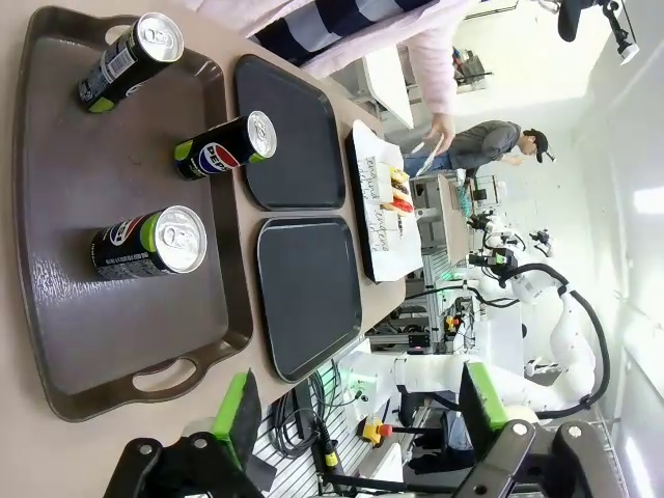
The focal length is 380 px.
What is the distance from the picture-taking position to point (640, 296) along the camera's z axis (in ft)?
8.95

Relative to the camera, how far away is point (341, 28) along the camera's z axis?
2.082 feet

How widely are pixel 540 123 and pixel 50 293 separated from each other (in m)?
4.61

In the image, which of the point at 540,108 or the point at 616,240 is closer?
the point at 616,240

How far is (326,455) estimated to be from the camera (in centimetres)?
89.3

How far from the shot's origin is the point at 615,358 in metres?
3.35

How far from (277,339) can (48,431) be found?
1.203ft

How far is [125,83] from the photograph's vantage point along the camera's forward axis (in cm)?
26.9

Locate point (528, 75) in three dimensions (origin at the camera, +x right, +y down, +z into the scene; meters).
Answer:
(2.201, -1.999, 3.479)

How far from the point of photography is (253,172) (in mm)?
549

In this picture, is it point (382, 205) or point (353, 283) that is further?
point (382, 205)

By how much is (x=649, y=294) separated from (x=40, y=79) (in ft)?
12.98

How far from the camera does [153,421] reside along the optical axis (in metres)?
0.34

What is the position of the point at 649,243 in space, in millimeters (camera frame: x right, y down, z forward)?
(2804, -94, 2463)

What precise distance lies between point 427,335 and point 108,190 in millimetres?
2601

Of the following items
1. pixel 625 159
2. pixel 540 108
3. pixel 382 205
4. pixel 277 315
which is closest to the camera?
pixel 277 315

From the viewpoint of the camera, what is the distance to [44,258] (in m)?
0.26

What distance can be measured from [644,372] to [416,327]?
2.52 meters

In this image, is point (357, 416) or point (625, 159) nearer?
point (357, 416)

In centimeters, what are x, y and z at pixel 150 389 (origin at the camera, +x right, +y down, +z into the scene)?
(-19.0, 14.2, 34.6)

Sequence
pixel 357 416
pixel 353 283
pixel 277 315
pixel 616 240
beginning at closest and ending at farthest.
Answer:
pixel 277 315, pixel 353 283, pixel 357 416, pixel 616 240

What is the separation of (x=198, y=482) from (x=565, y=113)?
459.7cm

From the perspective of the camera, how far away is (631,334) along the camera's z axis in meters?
2.96
